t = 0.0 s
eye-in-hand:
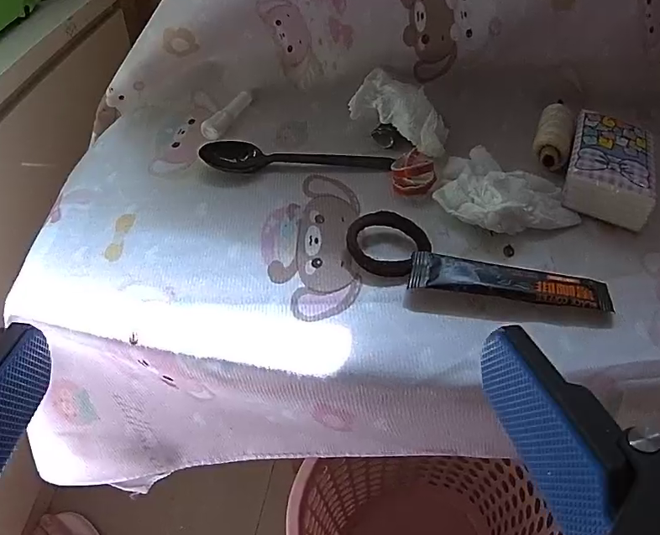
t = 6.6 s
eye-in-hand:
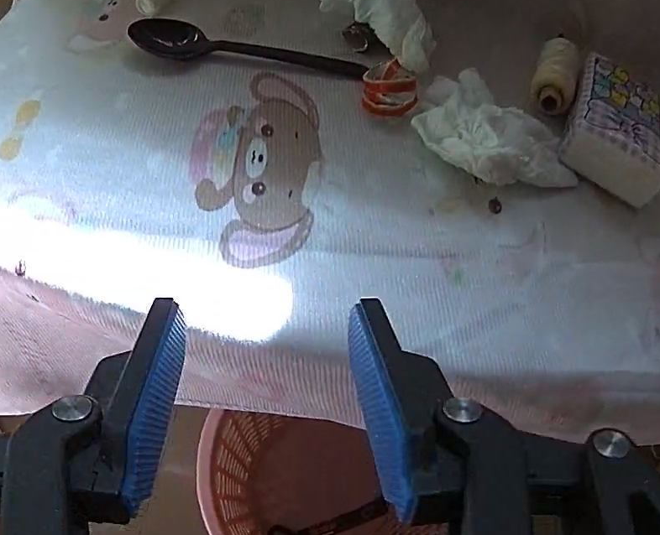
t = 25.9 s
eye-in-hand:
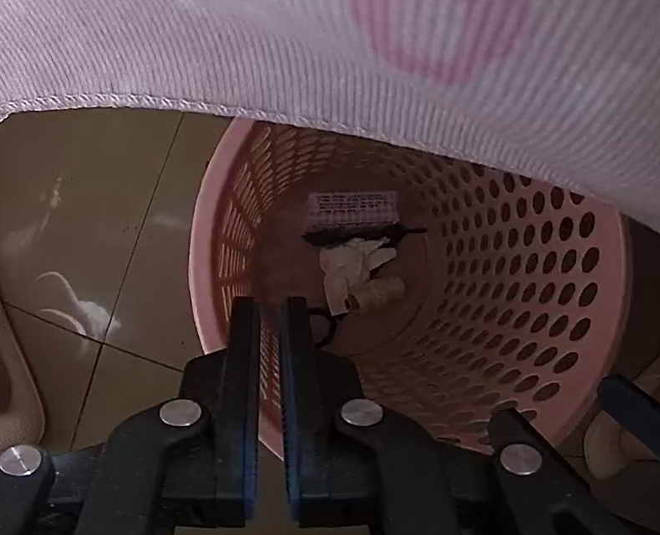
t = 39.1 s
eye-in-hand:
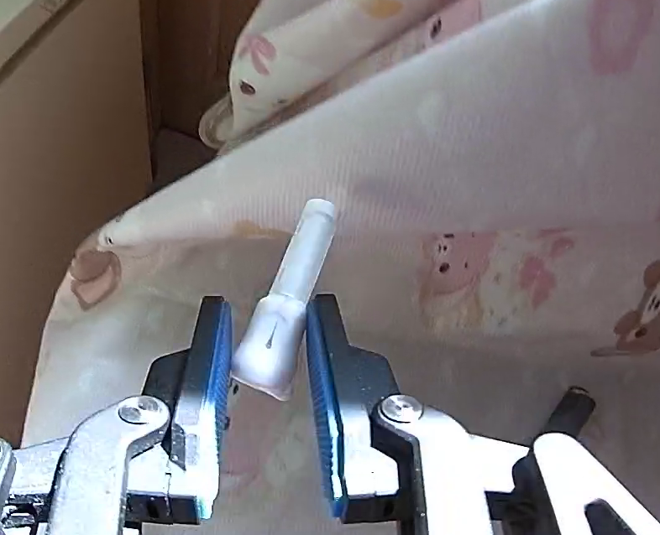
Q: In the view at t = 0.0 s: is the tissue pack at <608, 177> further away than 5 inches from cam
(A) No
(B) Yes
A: B
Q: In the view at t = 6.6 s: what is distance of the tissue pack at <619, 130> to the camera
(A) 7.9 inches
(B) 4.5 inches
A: A
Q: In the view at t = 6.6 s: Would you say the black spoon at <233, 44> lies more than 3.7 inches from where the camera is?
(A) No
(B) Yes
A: B
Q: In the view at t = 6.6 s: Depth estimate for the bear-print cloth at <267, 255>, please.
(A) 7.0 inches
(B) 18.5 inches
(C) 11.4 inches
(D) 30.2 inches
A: A
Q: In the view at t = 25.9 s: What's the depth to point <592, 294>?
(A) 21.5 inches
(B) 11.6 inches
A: B
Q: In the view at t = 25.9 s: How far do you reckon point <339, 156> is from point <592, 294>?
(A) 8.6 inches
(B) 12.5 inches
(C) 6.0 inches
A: A
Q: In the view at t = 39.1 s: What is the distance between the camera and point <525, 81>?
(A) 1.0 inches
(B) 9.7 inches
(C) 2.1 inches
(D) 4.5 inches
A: D
